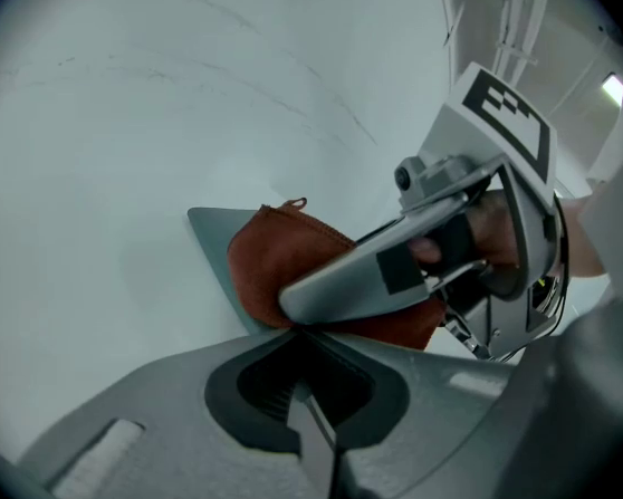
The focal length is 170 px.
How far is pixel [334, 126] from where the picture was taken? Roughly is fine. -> 44 centimeters
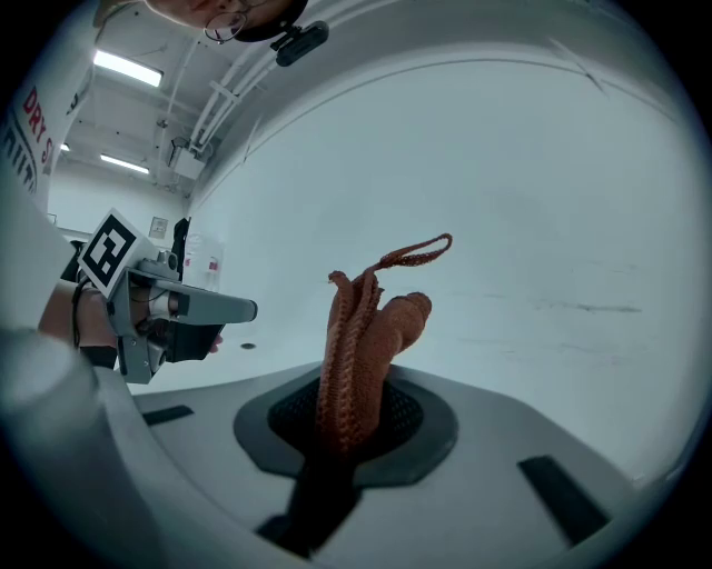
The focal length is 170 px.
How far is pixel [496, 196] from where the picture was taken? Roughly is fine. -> 33 centimeters
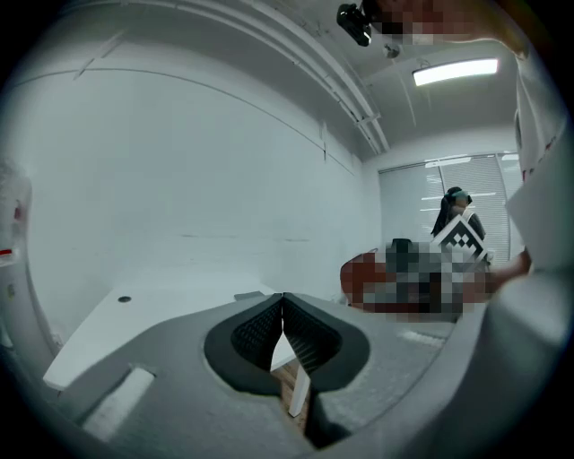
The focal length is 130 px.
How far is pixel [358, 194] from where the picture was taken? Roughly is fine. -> 202 centimeters
